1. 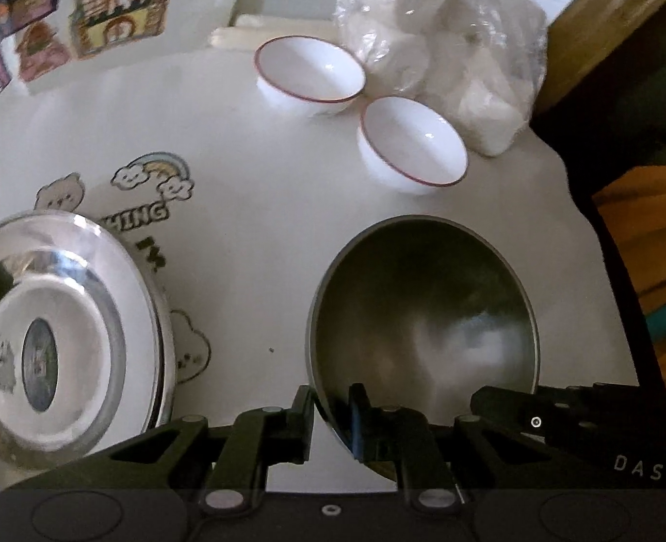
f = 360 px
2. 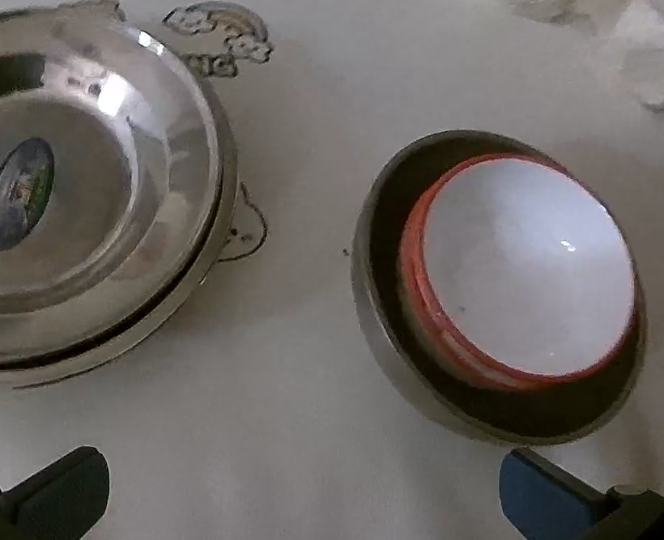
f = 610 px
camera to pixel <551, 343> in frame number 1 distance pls 11.1 inches
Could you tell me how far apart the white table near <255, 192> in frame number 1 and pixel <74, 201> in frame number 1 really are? 5.1 inches
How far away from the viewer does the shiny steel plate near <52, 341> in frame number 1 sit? 6.2 inches
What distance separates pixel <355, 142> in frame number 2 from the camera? 11.5 inches
